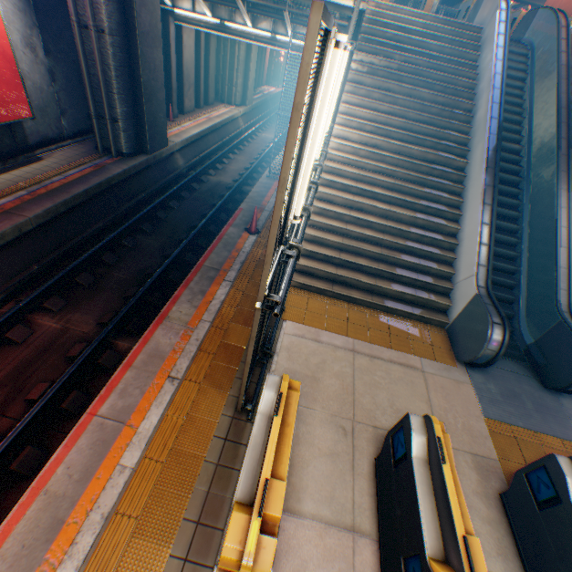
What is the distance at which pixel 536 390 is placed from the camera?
6.34 meters

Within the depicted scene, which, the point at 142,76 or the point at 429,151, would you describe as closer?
the point at 429,151

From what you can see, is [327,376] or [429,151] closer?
[327,376]

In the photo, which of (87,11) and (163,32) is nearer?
(87,11)

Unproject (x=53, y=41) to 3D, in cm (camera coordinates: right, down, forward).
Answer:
(-770, -808, 954)

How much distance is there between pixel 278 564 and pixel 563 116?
12.3 meters

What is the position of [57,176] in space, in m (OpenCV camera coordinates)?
(-7.26, -3.48, 9.21)

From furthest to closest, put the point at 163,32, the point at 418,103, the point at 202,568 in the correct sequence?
the point at 163,32
the point at 418,103
the point at 202,568

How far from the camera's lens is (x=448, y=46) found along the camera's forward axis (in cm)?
952

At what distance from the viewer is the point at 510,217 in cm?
857

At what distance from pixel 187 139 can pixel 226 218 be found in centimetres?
602

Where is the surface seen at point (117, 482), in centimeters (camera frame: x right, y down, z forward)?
(-218, 253, 377)

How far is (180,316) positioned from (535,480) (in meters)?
6.33

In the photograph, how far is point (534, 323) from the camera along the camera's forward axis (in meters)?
7.11

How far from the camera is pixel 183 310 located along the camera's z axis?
242 inches

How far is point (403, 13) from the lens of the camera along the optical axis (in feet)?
32.8

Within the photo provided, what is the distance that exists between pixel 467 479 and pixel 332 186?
695 cm

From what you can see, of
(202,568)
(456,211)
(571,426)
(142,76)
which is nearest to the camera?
(202,568)

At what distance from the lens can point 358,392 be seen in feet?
17.9

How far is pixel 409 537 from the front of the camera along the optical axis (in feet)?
10.6

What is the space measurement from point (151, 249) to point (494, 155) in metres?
10.2

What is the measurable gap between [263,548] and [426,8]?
58.1 feet

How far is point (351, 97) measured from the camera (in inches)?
345
